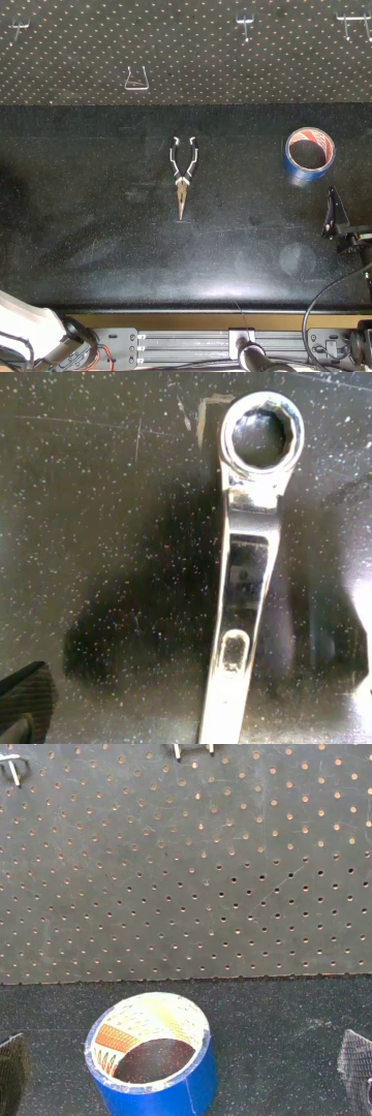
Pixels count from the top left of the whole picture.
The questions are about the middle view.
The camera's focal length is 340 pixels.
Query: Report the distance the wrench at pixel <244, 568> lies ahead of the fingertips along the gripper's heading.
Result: 1.0 cm
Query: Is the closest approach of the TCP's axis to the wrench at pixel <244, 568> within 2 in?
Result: yes
